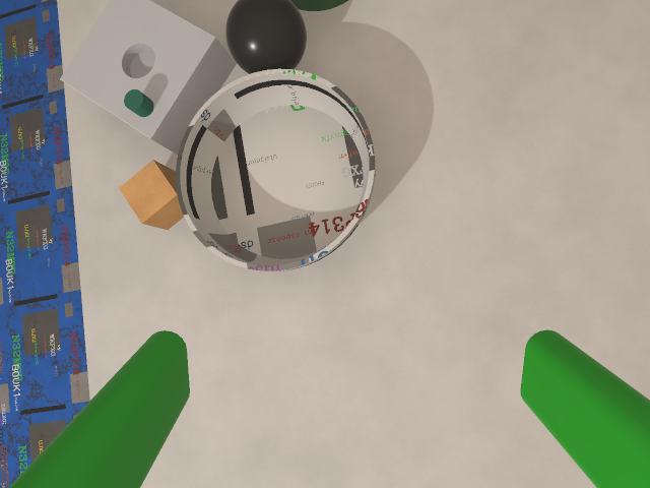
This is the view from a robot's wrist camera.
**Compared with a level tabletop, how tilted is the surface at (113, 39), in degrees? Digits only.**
0

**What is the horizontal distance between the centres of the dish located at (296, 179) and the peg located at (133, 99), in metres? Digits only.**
0.108

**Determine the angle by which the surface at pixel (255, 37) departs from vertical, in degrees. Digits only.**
56

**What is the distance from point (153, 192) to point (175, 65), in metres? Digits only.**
0.092

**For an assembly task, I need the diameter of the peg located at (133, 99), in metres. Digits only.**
0.014

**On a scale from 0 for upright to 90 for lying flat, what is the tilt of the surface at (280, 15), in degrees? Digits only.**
52

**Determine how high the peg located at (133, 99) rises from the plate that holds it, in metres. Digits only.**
0.013

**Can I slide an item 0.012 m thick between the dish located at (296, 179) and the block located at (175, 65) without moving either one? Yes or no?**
Yes

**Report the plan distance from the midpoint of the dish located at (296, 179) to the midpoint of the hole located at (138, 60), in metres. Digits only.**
0.134

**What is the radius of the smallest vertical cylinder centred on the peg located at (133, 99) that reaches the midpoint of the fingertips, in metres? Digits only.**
0.222

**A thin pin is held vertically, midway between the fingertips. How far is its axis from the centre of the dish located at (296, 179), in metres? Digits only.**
0.120

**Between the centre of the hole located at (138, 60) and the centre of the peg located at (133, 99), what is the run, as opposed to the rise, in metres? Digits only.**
0.037

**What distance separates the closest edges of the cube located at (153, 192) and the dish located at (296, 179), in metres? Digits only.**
0.004

